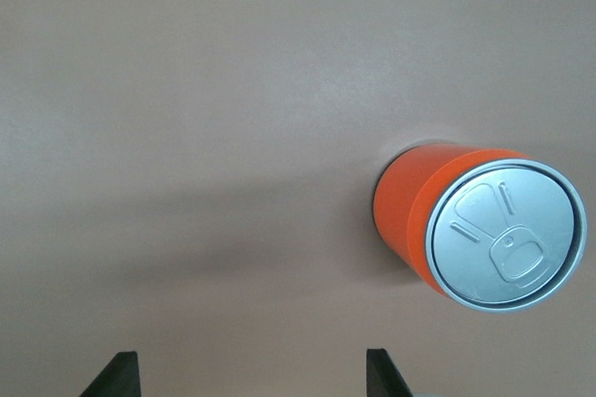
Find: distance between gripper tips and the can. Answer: 324 millimetres
